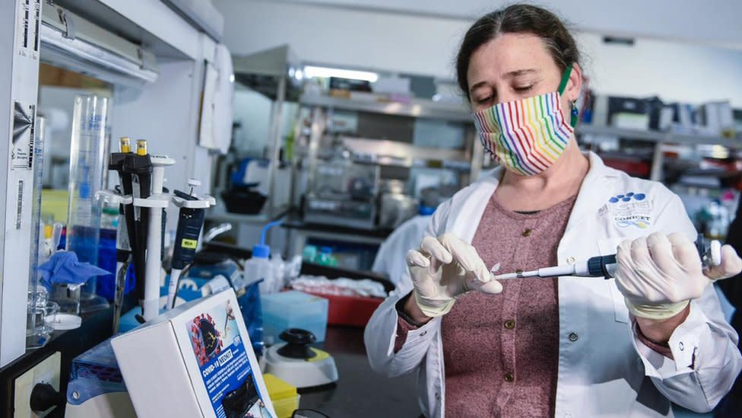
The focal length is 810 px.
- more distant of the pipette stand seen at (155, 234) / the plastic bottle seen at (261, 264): The plastic bottle.
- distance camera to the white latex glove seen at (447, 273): 1.19 m.
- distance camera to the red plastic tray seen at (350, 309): 1.76 m.
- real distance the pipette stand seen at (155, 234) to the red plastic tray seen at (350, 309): 0.69 m.
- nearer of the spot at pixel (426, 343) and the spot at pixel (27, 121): The spot at pixel (27, 121).
